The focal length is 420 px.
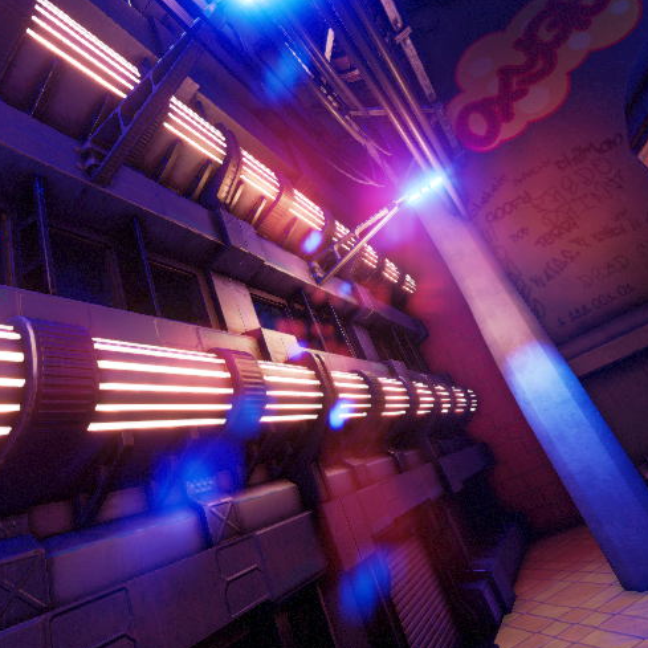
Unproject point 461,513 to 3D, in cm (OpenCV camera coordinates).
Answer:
(354, 485, 1099)

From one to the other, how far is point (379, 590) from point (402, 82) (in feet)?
27.5

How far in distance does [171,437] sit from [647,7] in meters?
16.4

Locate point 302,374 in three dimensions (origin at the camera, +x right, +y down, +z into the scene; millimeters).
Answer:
(-270, 639, 5453)

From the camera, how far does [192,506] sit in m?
4.19

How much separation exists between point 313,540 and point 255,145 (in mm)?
9585

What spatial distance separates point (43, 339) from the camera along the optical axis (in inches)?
107

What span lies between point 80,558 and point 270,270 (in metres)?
5.43

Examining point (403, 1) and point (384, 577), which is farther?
point (403, 1)

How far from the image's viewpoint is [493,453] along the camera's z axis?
1375 centimetres

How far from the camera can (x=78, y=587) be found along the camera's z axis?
303cm

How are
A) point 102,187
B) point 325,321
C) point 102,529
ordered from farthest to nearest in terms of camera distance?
1. point 325,321
2. point 102,187
3. point 102,529

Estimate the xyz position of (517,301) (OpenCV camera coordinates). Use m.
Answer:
(4.44, -0.53, 9.71)

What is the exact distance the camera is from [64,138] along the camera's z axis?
4.84m

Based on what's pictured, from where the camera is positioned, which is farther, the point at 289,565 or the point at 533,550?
the point at 533,550

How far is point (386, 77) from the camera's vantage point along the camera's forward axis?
667 cm

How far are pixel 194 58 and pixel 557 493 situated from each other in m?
14.1

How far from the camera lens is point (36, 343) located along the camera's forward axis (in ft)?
8.72

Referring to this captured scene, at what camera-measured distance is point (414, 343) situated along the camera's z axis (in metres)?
15.2

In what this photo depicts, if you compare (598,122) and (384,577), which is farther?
(598,122)

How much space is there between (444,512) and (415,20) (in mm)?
16571

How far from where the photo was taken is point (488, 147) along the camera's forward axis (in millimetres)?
13334

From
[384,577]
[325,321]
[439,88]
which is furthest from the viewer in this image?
[439,88]
